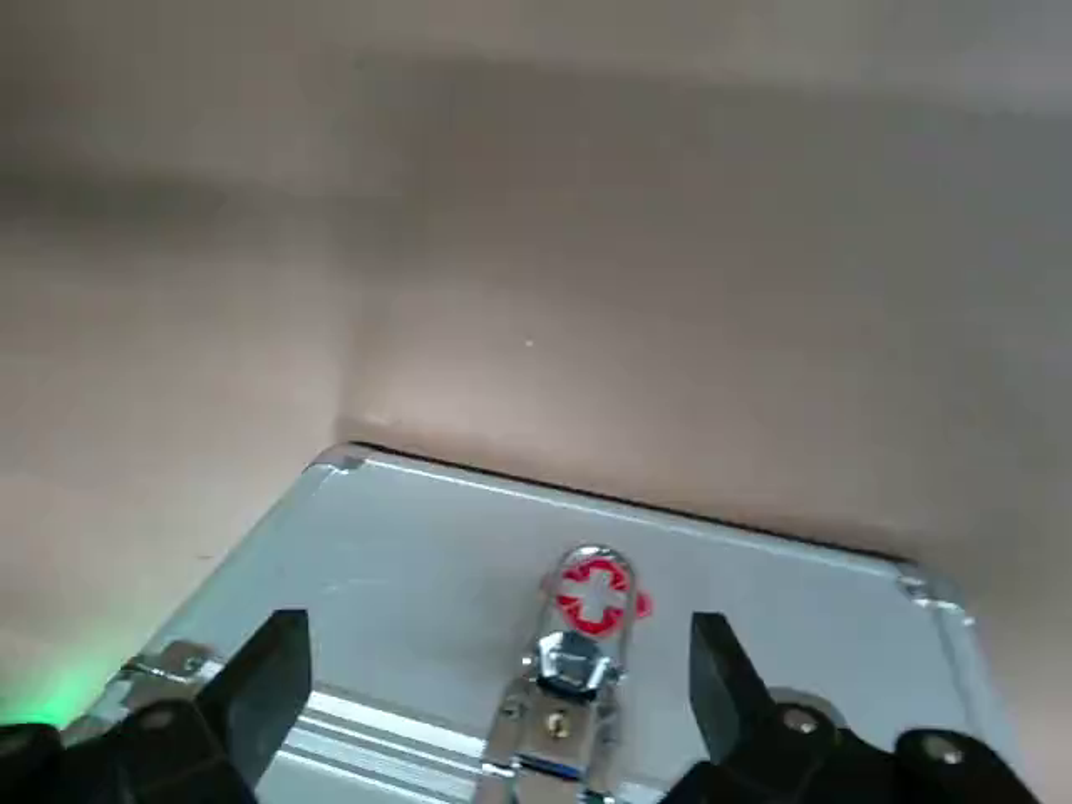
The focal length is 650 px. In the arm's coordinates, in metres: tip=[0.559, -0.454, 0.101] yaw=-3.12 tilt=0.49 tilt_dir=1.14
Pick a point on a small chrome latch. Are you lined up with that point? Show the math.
Small chrome latch: at (570, 672)
Going straight down, the gripper lands at: (582, 404)
Offset right in the image ≈ 0.014 m
Offset up in the image ≈ -0.026 m
Image right, in the arm's axes = (cos(yaw), sin(yaw)) = (cos(-3.12), sin(-3.12)) = (-1.000, -0.022)
Image up, in the arm's axes = (-sin(yaw), cos(yaw)) = (0.022, -1.000)
Move = offset right × image right + offset up × image up = 0.014 × (-1.000, -0.022) + (-0.026) × (0.022, -1.000) = (-0.015, 0.026) m
New position = tip + move = (0.559, -0.454) + (-0.015, 0.026) = (0.544, -0.428) m
Distance to move = √((-0.015)² + 0.026²) = 0.030 m
Lined up (within 0.02 m)? 0.030 ≥ 0.02, so no
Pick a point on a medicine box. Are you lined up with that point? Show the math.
Medicine box: at (421, 555)
Going straight down, the gripper lands at: (582, 404)
Offset right in the image ≈ -0.045 m
Offset up in the image ≈ -0.032 m
Image right, in the arm's axes = (cos(yaw), sin(yaw)) = (cos(-3.12), sin(-3.12)) = (-1.000, -0.022)
Image up, in the arm's axes = (-sin(yaw), cos(yaw)) = (0.022, -1.000)
Move = offset right × image right + offset up × image up = -0.045 × (-1.000, -0.022) + (-0.032) × (0.022, -1.000) = (0.044, 0.033) m
New position = tip + move = (0.559, -0.454) + (0.044, 0.033) = (0.603, -0.421) m
Distance to move = √(0.044² + 0.033²) = 0.055 m
Lined up (within 0.02 m)? 0.055 ≥ 0.02, so no
